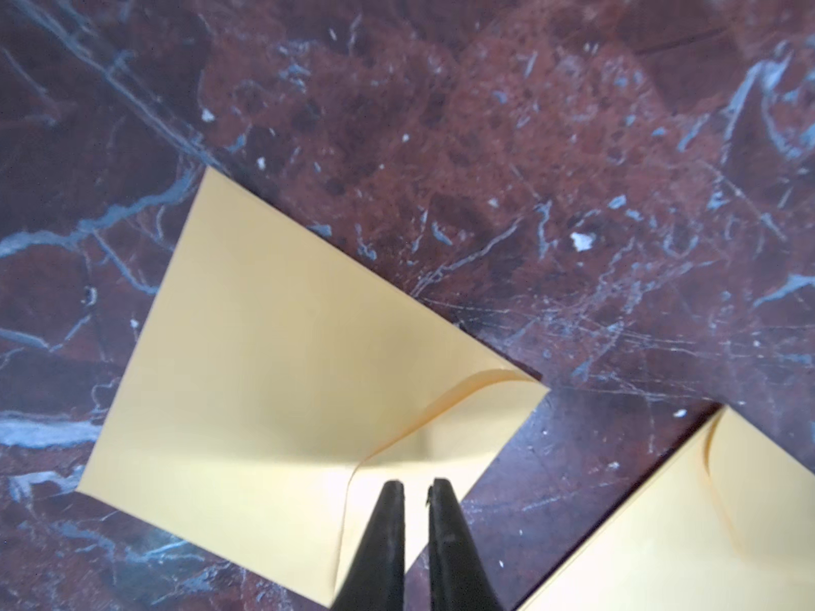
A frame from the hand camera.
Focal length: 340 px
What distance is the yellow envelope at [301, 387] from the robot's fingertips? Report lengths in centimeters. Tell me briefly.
4.5 cm in a straight line.
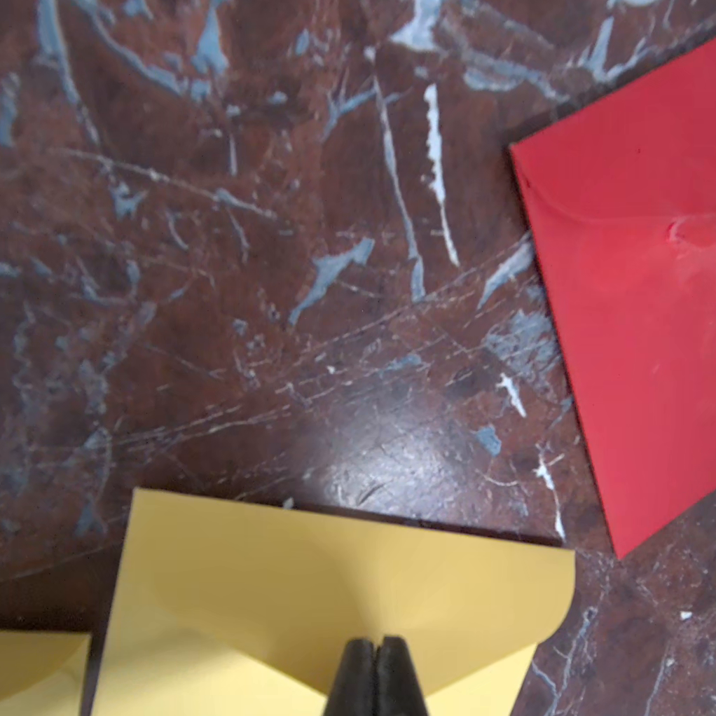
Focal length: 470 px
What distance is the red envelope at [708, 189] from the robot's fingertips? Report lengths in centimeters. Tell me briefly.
12.2 cm in a straight line.
